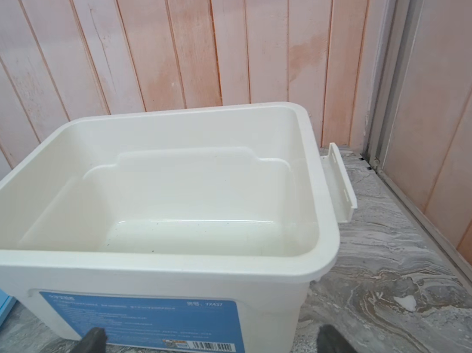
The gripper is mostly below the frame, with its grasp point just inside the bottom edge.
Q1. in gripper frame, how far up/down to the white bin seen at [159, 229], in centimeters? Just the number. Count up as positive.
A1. -18.8

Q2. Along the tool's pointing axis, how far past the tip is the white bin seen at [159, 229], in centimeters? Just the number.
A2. 31.2

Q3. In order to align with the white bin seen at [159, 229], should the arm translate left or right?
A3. left

